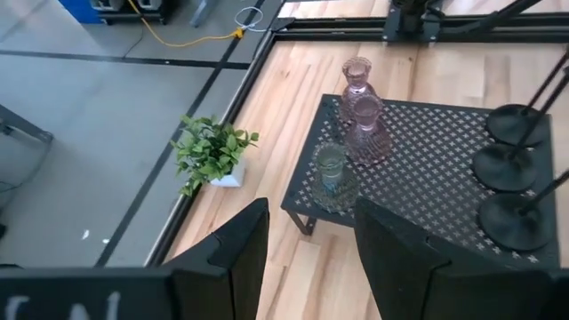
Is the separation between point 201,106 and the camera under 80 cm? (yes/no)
no

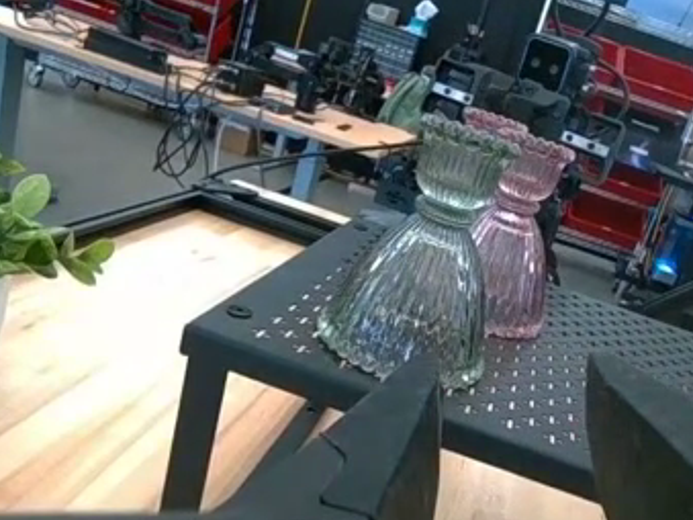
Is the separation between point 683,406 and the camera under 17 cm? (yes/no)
yes

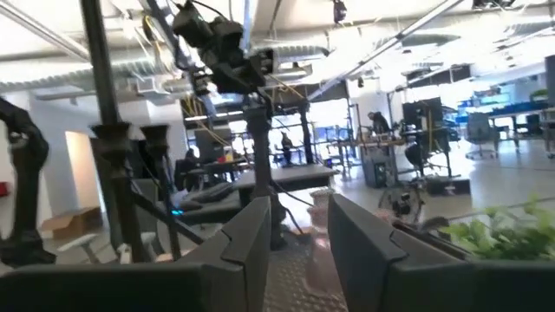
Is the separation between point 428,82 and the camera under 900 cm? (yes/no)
yes

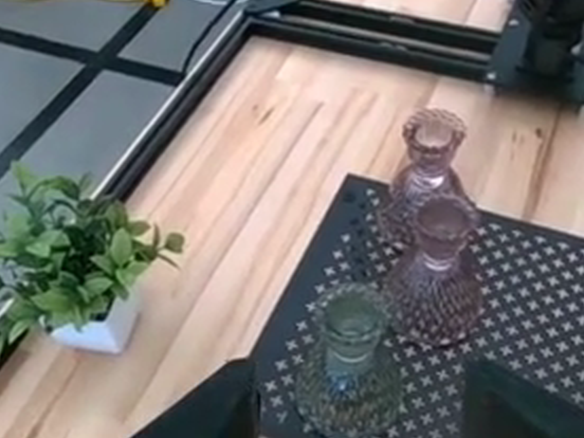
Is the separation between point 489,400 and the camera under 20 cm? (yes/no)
yes

